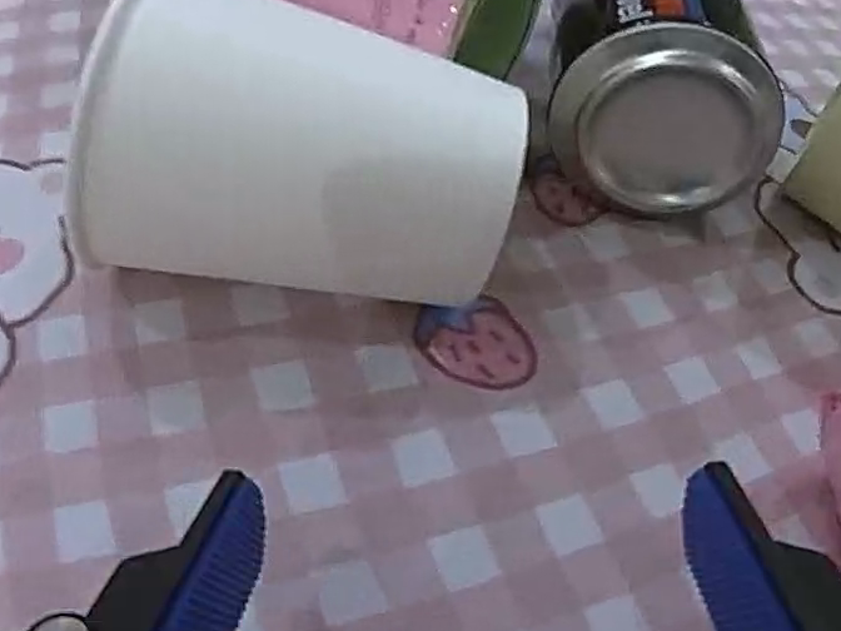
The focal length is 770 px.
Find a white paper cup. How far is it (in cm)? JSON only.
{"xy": [250, 137], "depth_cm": 13.8}
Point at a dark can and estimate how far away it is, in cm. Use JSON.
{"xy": [667, 98], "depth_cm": 18.6}
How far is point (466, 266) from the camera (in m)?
0.158
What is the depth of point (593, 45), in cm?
18.5
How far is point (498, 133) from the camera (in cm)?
15.3
